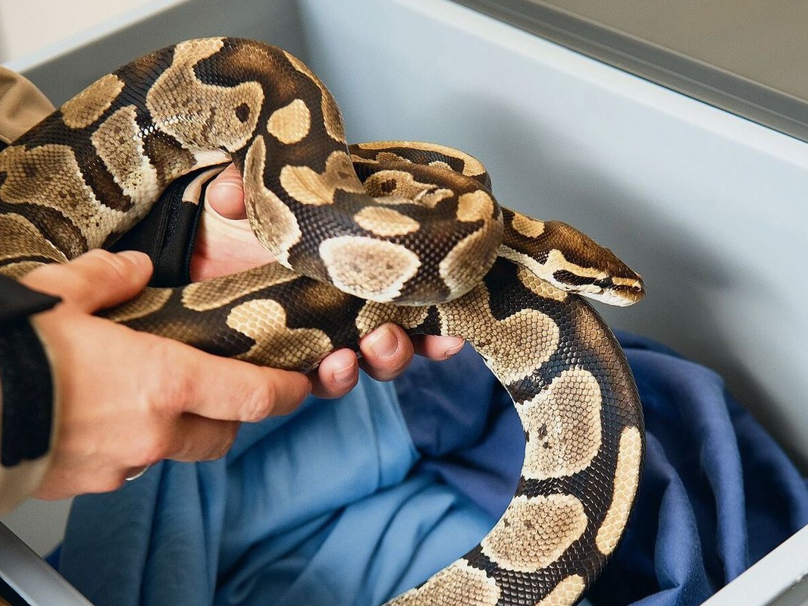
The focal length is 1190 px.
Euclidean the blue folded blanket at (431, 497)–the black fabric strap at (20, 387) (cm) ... 31.2
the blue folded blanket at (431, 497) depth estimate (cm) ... 74.4
